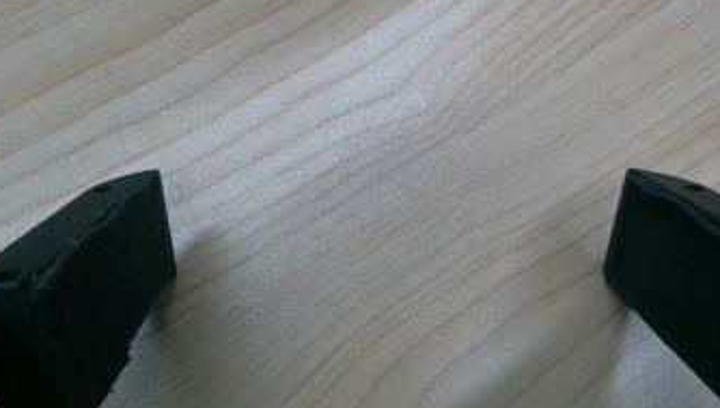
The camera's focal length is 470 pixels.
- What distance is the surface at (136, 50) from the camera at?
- About 12.0 cm.
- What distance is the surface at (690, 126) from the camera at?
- About 11.5 cm.
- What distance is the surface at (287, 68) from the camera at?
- About 11.9 cm.
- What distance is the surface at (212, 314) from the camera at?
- About 9.6 cm.
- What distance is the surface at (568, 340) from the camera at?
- About 9.5 cm.
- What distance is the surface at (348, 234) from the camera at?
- About 10.3 cm.
